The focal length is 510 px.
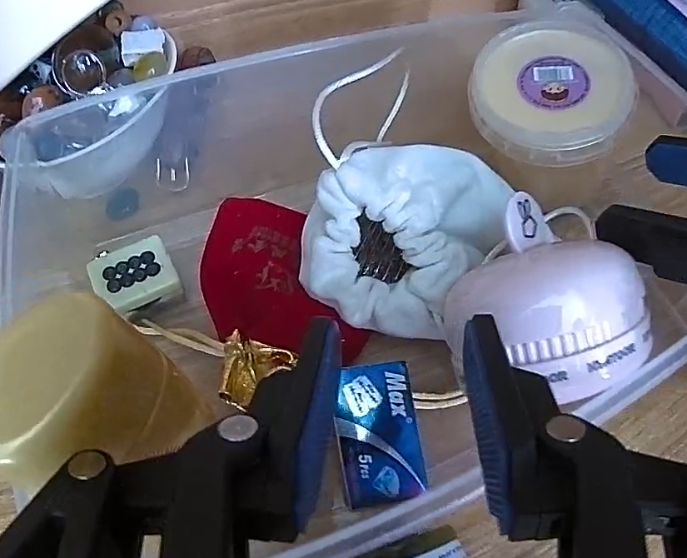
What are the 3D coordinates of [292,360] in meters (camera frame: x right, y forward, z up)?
(-0.016, 0.161, -0.026)

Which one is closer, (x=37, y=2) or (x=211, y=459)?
(x=211, y=459)

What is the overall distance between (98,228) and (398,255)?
14.4cm

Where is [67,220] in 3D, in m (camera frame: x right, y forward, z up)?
(-0.128, 0.210, 0.022)

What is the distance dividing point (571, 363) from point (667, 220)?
0.055 meters

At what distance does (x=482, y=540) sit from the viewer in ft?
0.512

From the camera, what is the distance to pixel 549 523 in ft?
0.220

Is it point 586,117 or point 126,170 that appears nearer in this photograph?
point 586,117

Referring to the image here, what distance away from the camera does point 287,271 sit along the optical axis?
0.181m

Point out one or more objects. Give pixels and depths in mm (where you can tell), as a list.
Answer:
- yellow bottle (72, 398)
- mahjong tile (134, 272): 185 mm
- red pouch (260, 264): 183 mm
- clear plastic bin (14, 196)
- white drawstring pouch (405, 238): 161 mm
- white box (39, 6): 152 mm

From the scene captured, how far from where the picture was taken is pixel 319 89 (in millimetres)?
188

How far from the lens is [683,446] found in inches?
6.62

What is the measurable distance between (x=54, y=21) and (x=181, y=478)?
0.179 m

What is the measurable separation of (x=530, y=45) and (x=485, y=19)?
0.084 feet

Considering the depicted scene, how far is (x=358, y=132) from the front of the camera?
20.9cm

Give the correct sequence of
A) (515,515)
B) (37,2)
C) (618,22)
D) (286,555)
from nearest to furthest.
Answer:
1. (515,515)
2. (286,555)
3. (37,2)
4. (618,22)

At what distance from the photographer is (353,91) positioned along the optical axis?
0.615 ft

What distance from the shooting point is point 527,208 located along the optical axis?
14.5 centimetres
